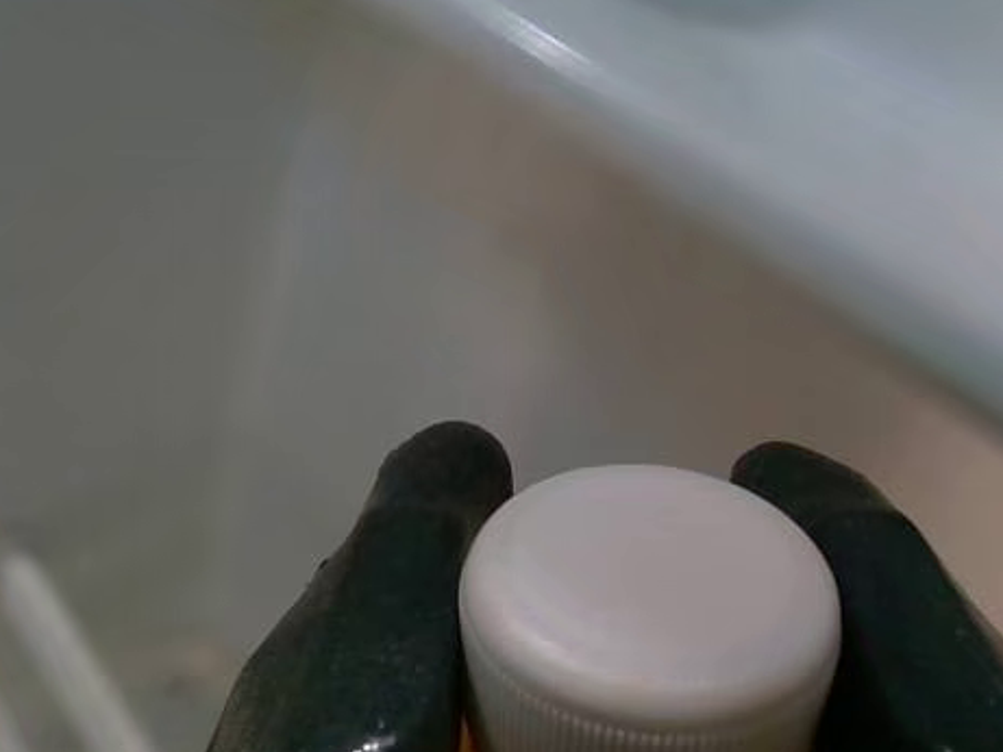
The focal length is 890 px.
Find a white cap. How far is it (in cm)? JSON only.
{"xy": [651, 611], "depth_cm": 6.1}
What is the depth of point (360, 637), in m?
0.061
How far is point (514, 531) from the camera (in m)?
0.067
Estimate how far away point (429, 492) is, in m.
0.077
